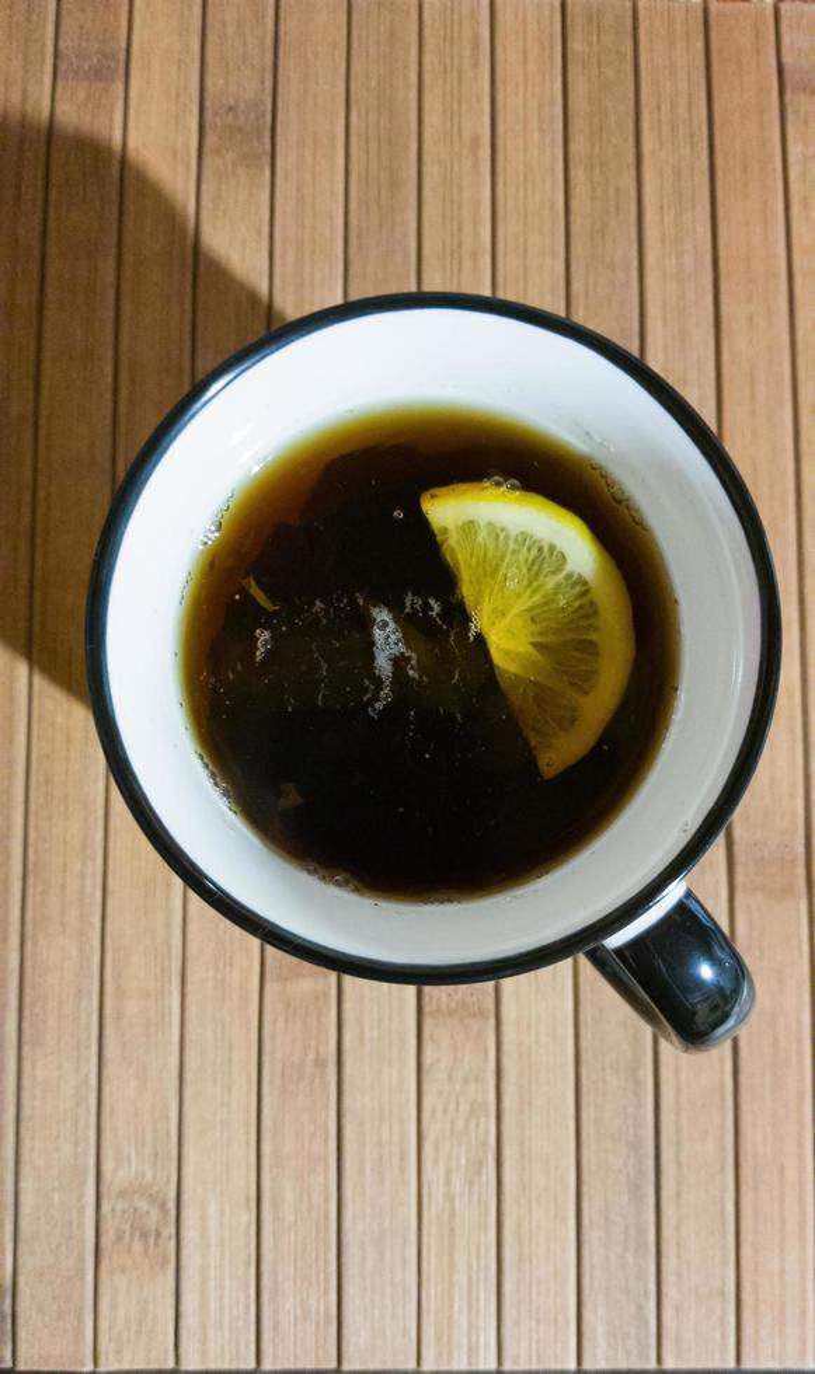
Measured point to point, the mug handle at x=679, y=973 and the white mug at x=693, y=747 are 3.1 cm apart.
Measured point to point, the lemon pulp segment at x=539, y=611 and pixel x=501, y=613 are 0.6 cm apart.
Measured point to point, the mug rim at x=316, y=948 and pixel x=170, y=909 are 5.7 cm apart.
Measured point to point, pixel x=473, y=27 and pixel x=459, y=459 are 7.6 cm apart.
The white mug at x=693, y=747 has a depth from the camera of 26.8 cm.
Looking through the camera, the lemon pulp segment at x=539, y=611 is about 28.5 cm away.
Relative to the camera, the mug handle at x=679, y=973 sits at a depth of 26.5 cm.
